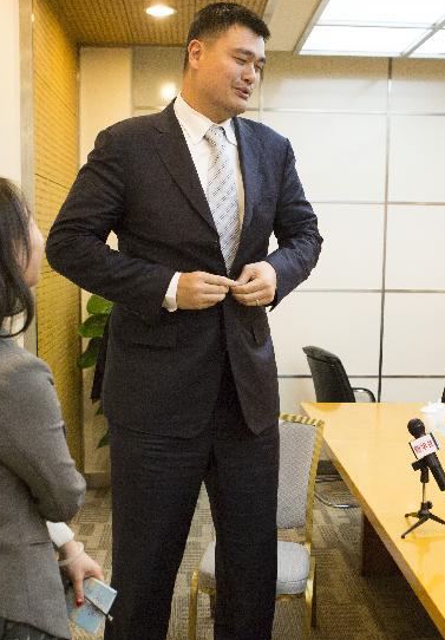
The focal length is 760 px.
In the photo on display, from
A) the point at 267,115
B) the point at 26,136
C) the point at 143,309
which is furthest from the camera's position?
the point at 267,115

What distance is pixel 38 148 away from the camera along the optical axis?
12.0ft

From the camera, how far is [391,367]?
5.36m

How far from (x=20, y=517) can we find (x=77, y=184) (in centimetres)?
104

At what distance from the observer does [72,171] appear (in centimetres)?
473

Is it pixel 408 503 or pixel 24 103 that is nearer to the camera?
pixel 408 503

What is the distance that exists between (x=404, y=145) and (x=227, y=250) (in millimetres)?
3588

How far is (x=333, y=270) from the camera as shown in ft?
17.3

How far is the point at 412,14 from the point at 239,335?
9.37ft

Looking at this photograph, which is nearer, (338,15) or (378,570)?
(378,570)

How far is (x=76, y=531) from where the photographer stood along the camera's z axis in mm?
4080

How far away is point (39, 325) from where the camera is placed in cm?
370

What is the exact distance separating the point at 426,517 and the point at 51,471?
1149mm

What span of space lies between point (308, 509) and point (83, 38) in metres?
3.41

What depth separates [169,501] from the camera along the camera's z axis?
6.58ft

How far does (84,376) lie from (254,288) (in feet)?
10.8

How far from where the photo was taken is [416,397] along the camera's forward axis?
5.39 meters

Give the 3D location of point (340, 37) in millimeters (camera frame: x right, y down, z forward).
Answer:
(696, -1664, 4615)

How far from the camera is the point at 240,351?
1.99m

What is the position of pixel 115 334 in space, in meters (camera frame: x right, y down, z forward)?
(-0.29, 0.04, 2.04)

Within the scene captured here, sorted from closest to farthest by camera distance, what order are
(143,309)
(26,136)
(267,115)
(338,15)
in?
(143,309) → (26,136) → (338,15) → (267,115)

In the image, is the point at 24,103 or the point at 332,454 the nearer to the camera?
the point at 332,454

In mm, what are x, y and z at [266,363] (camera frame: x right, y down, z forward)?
(119, 119, 2058)
